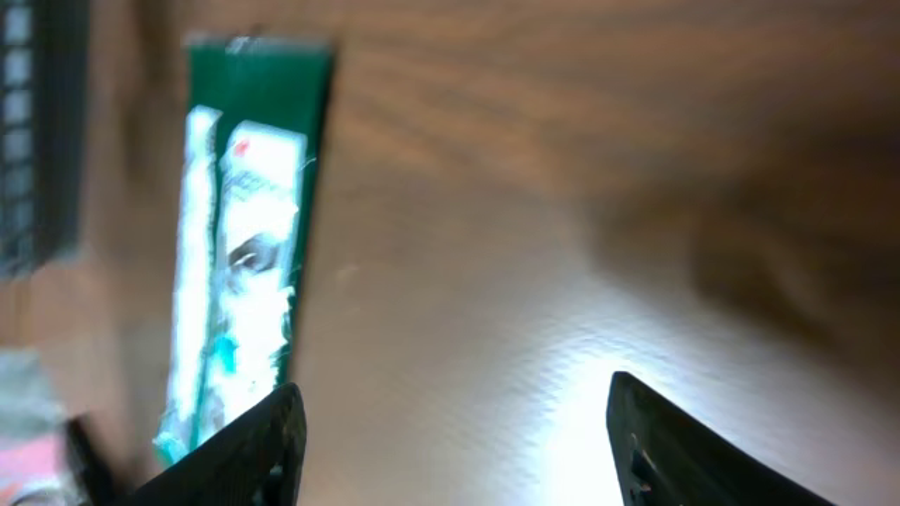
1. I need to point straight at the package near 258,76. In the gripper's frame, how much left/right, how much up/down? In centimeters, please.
9.9 cm left / 5.6 cm up
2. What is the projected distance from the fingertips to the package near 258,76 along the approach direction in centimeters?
18.1 cm
